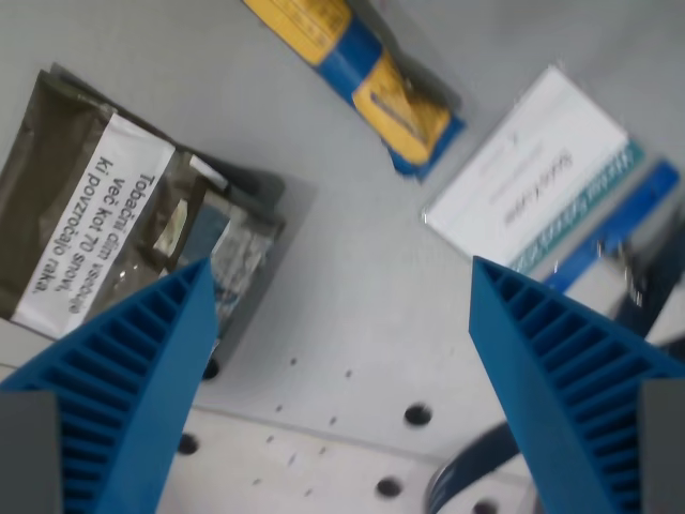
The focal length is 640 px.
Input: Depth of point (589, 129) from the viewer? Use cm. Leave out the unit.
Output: 34.8
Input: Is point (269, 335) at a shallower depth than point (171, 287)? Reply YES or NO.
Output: NO
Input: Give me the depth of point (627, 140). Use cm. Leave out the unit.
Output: 35.1
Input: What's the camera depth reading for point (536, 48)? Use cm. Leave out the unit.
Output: 33.3
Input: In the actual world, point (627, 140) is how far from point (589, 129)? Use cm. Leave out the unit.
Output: 2.3
